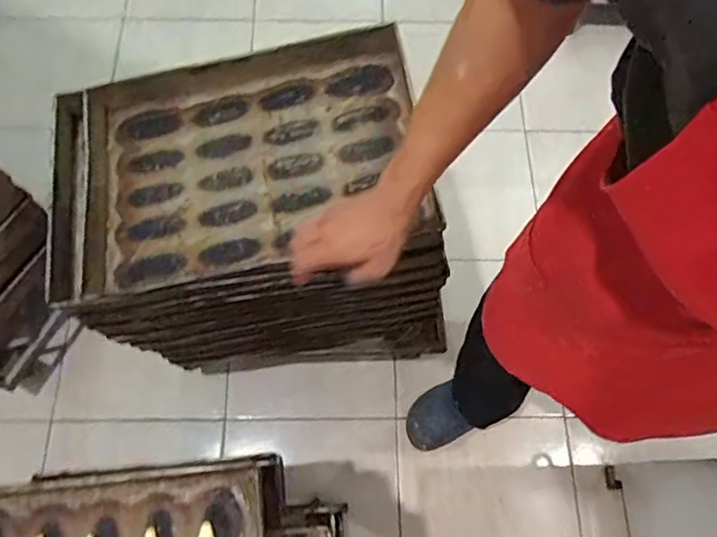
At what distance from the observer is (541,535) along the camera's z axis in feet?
4.086

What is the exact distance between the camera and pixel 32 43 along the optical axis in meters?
1.727

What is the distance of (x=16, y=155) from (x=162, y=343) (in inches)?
34.72

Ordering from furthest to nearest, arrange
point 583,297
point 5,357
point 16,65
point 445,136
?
1. point 16,65
2. point 5,357
3. point 583,297
4. point 445,136

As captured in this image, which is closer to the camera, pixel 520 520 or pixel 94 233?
pixel 94 233

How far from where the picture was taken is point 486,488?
1.268 m

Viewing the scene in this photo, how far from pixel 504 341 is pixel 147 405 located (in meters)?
0.879

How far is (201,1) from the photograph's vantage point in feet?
5.787

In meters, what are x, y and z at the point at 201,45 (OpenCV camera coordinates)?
(-0.506, -0.720, 1.792)

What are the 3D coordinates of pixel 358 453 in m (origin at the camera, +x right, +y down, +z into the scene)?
(-0.001, 0.431, 1.289)

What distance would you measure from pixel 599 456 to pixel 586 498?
0.318ft

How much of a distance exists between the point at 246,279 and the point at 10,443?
0.851m

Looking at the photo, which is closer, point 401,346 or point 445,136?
point 445,136

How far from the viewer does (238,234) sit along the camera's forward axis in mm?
832

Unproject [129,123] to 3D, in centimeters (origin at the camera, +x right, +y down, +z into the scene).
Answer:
(-37.0, -23.4, 89.5)

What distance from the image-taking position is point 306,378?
133.3cm

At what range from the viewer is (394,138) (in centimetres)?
85.4

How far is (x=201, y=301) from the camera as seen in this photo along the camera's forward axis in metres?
0.827

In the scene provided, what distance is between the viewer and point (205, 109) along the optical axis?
905mm

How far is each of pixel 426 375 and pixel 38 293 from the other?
0.890 meters

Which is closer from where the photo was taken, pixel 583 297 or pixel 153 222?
pixel 583 297

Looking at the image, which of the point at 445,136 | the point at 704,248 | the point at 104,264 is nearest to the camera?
the point at 704,248

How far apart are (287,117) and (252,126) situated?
0.057 meters
